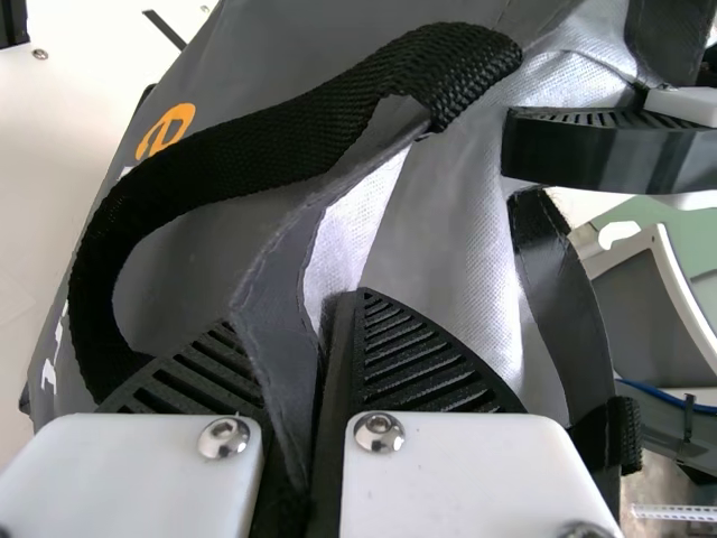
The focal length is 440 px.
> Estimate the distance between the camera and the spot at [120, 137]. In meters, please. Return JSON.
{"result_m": 0.504}
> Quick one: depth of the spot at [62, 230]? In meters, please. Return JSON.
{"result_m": 0.433}
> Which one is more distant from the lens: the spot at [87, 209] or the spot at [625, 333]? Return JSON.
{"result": "spot at [625, 333]"}
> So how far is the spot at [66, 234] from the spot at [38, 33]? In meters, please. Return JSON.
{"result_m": 0.254}
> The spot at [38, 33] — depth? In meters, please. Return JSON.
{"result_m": 0.496}
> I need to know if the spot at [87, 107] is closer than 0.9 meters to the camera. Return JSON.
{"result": true}
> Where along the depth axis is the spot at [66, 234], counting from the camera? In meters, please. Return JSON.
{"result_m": 0.434}
